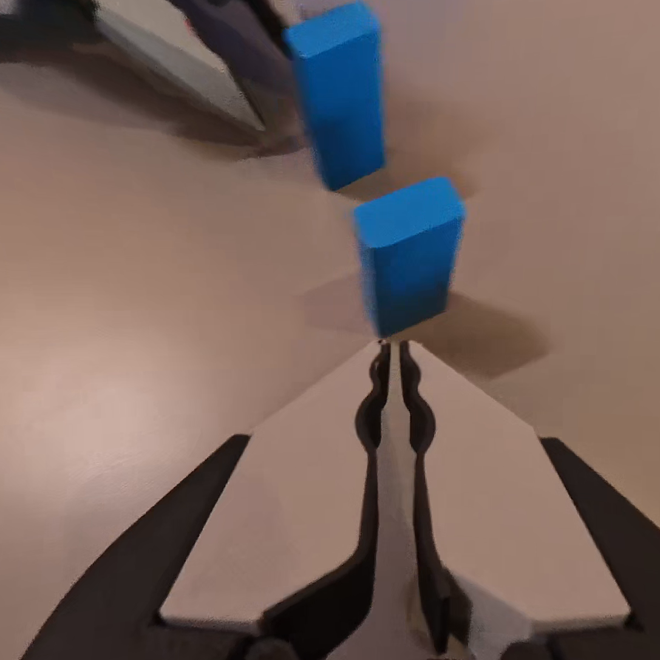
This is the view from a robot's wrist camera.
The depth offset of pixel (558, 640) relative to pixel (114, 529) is -0.12 metres.
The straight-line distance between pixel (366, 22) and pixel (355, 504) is 0.16 metres.
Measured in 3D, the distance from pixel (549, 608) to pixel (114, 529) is 0.16 metres.
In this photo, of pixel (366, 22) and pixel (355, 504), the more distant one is pixel (366, 22).
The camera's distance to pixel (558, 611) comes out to 0.06 metres.
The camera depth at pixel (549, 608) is 0.06 metres.
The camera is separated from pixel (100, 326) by 0.21 metres.
